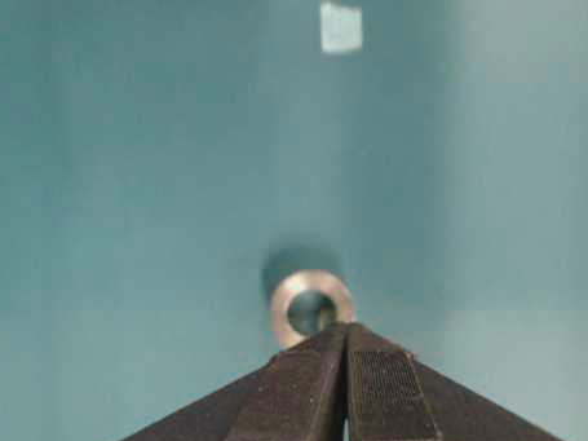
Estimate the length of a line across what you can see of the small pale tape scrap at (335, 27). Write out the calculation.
Actual size ≈ 1.2 cm
Edges: (319, 27), (363, 27)
Size in pixels = 363 - 319 = 44 px
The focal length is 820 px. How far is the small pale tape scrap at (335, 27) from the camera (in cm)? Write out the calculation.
Distance = focal length × actual size / size in pixels = 820 × 1.2 / 44 = 22.4 cm
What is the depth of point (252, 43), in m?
0.221
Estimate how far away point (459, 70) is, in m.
0.224
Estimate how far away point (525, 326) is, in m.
0.236
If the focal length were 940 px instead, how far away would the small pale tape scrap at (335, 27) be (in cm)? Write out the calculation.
Distance = focal length × actual size / size in pixels = 940 × 1.2 / 44 = 25.6 cm
